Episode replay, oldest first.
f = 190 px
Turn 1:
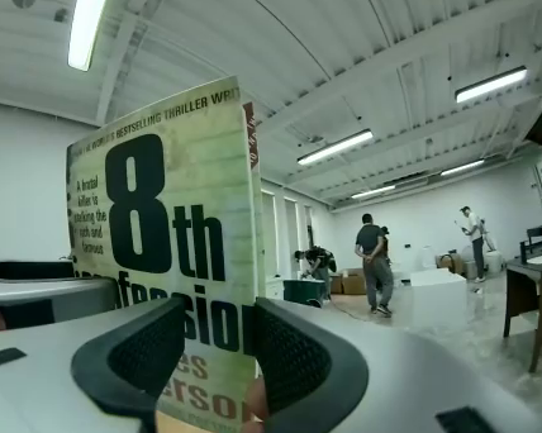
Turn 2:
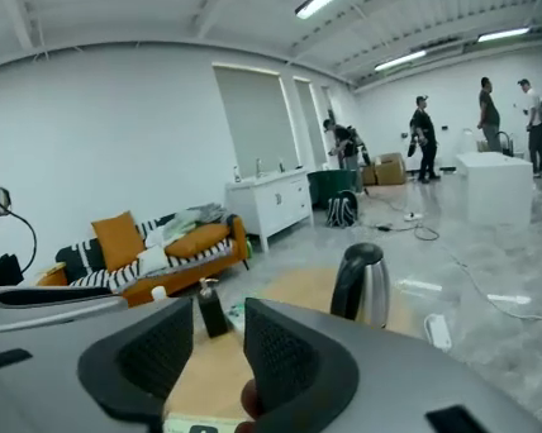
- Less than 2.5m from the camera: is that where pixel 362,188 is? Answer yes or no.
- No
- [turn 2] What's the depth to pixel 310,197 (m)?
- 2.63m
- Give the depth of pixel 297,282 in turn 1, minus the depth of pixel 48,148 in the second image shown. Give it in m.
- 2.51m
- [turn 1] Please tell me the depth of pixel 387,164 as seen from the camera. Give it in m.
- 4.10m
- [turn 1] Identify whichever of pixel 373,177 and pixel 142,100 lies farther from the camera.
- Pixel 373,177
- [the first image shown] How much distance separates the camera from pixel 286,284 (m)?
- 3.48m
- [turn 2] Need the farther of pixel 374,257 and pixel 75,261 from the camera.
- Pixel 75,261
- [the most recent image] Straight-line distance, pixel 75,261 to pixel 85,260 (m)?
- 0.10m
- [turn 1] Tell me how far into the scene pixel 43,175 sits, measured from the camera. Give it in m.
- 1.05m
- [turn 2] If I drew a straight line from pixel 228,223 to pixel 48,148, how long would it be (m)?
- 1.83m
